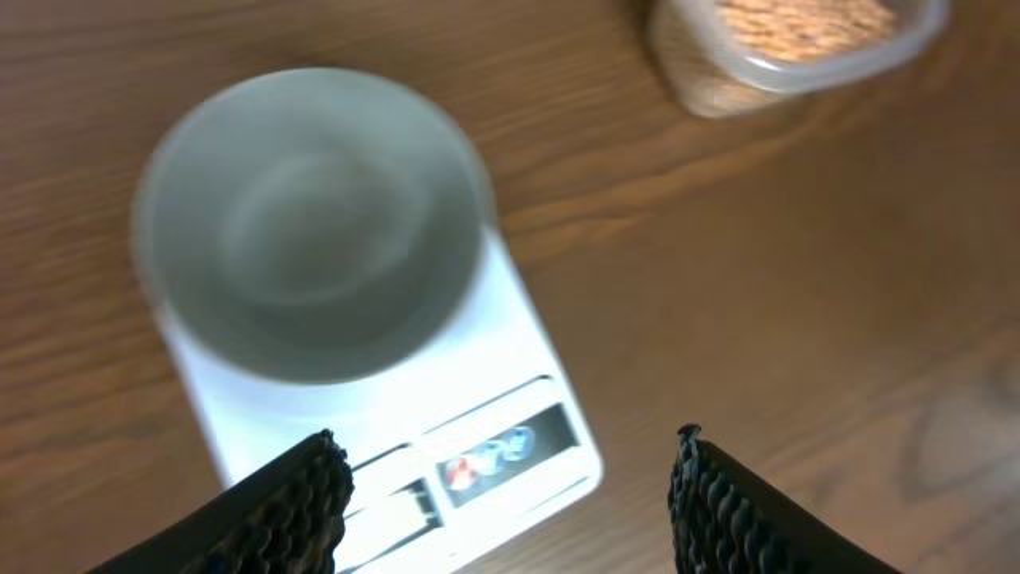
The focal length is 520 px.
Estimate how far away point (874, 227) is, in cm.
34.2
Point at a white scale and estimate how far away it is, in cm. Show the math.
Location: (451, 496)
Edges: (220, 477), (551, 347)
Apparent span = sqrt((551 - 220)**2 + (477 - 347)**2) = 356 px
Real span ~ 15.4 cm
Depth = focal length * real span / apparent span = 520 * 15.4 / 356 = 22.5 cm
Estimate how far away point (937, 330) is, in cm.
33.5
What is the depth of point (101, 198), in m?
0.249
